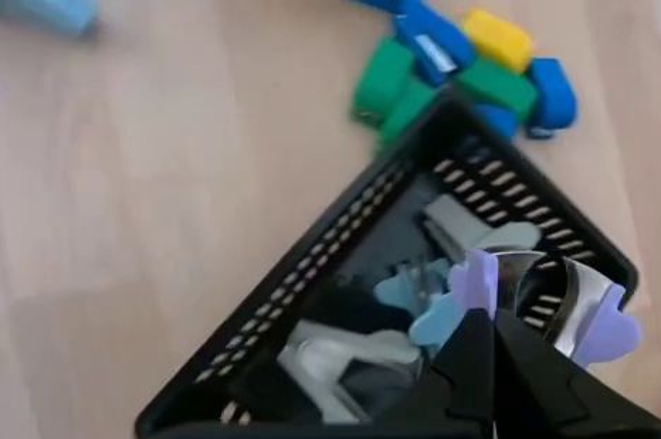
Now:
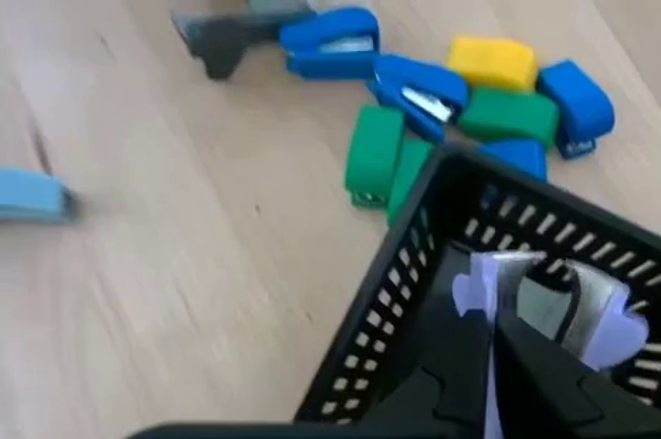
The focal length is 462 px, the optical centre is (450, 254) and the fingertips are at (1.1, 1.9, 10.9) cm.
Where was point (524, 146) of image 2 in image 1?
[503, 115]
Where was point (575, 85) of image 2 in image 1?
[554, 81]
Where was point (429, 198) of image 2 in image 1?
[422, 134]
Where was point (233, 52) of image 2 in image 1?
out of view
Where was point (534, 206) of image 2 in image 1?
[499, 162]
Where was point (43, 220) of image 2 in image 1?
[61, 29]
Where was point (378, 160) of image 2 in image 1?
[384, 87]
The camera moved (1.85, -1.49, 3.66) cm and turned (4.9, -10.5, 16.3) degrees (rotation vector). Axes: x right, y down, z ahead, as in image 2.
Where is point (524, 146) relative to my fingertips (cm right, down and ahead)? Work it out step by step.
In image 1: (503, 115)
Lens distortion: small
Without the rotation = (503, 115) rotated by (-4.9, 10.5, -16.3) degrees = (552, 132)
Disparity in x = 552 - 524 = 28 px
Pixels from centre = 552 - 450 = 102 px
Depth = (focal length * move right - pixels from centre * move ahead) / disparity = (462 * 1.85 - 102 * 3.66) / 28 = (854.7 - 373.32) / 28 = 481.38 / 28 = 17.2 cm
Right of the camera = (x - centre x) * depth / focal length = (524 - 450) * 17.2 / 462 = 2.8 cm
Down from the camera = (y - centre y) * depth / focal length = (146 - 254) * 17.2 / 462 = -4.0 cm
From the fingertips = (right, down, depth) - fingertips = (2.8, -4.0, 17.2) - (1.1, 1.9, 10.9) = (1.7, -5.9, 6.3) cm
Between the fingers? no
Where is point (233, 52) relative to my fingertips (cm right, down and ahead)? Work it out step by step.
In image 1: out of view, so can't triangulate
Depth ≈ 18.0 cm
Right of the camera ≈ -8.6 cm
Down from the camera ≈ -8.0 cm
From the fingertips = (right, down, depth) - fingertips = (-8.6, -8.0, 18.0) - (1.1, 1.9, 10.9) = (-9.7, -9.9, 7.1) cm
Between the fingers? no
